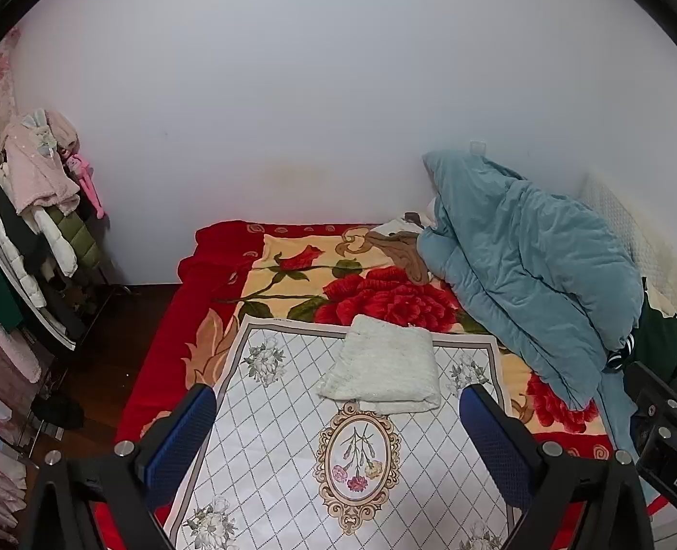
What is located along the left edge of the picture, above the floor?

Clothes hanging on a rack

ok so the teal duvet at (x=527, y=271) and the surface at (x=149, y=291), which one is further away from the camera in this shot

the surface at (x=149, y=291)

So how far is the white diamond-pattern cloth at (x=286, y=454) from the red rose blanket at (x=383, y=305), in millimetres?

561 mm

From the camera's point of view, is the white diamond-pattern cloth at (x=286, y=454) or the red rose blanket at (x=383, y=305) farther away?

the red rose blanket

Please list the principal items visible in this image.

Bed, bedding, folded cloth, hanging clothes, grippers

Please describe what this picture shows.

Two robotic grippers are positioned over a bed on which a folded white cloth lies on a patterned covering, with bedding and hanging clothes nearby.

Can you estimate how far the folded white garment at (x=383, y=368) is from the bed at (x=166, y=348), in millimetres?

677 mm

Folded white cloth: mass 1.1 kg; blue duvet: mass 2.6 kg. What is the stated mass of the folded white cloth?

The stated mass of the folded white cloth is 1.1 kg.

